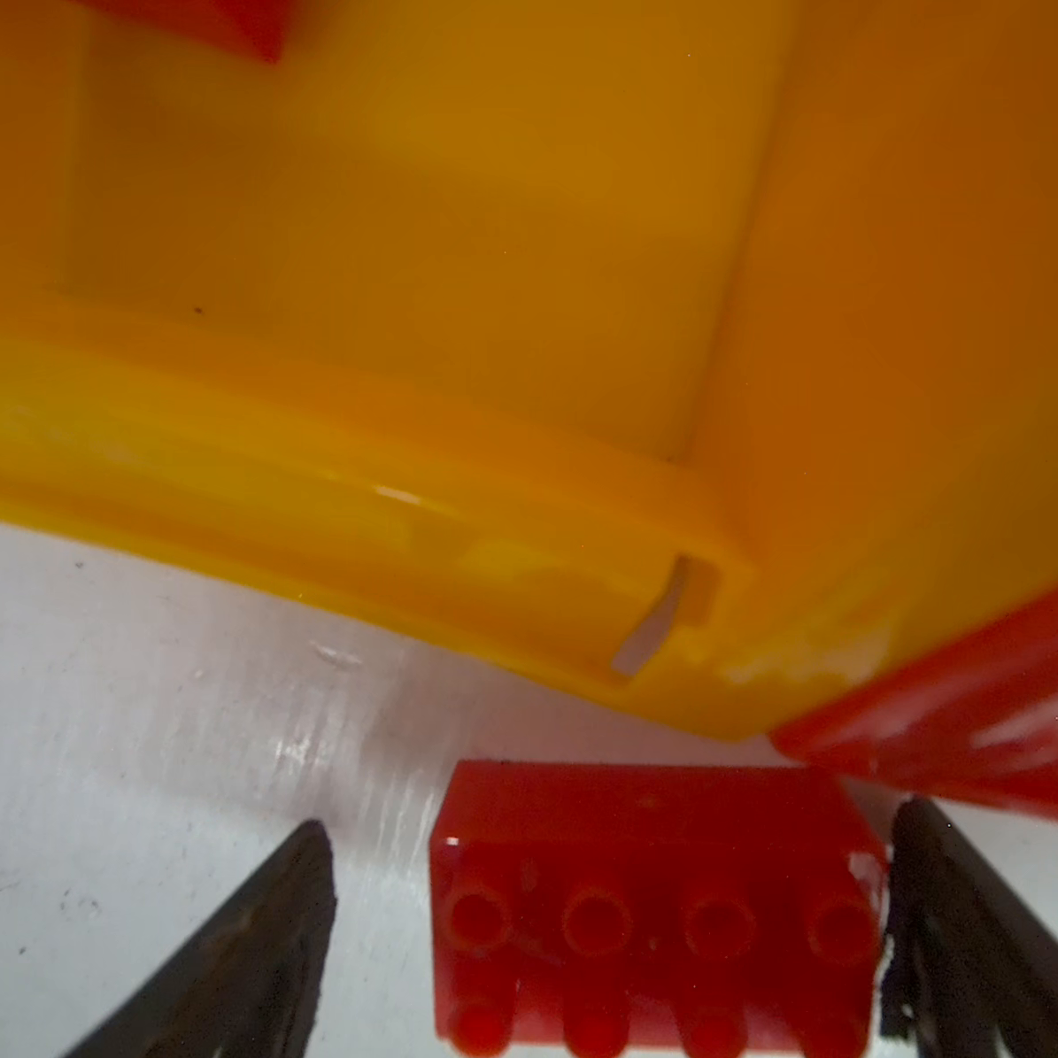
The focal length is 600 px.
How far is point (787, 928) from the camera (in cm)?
8.3
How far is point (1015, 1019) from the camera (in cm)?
6.5
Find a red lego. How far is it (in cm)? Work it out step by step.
Pixel: (659, 905)
Edge pixels: (432, 909), (879, 919)
Size in the image = √((879 - 432)² + (919 - 909)²) = 447 px
True size ≈ 6.0 cm
Distance from the camera = focal length · true size / size in the image = 600 · 6.0 / 447 = 8.1 cm
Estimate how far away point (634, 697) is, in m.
0.063
